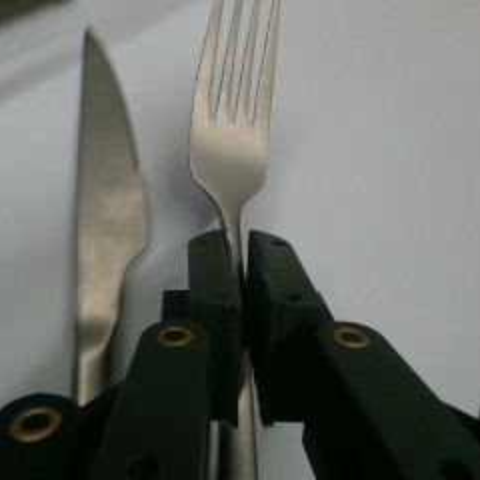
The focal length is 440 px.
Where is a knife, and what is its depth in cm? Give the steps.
Pixel: (111, 183)
Edge pixels: (76, 216), (146, 218)
Size in the image = √((146 - 76)² + (218 - 216)²) = 70 px
Actual size ≈ 2.1 cm
Depth = focal length · actual size / size in the image = 440 · 2.1 / 70 = 13.2 cm
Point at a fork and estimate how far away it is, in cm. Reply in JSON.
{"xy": [229, 133], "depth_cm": 12.2}
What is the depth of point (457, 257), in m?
0.145
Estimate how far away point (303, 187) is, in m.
0.150
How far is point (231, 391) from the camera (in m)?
0.078
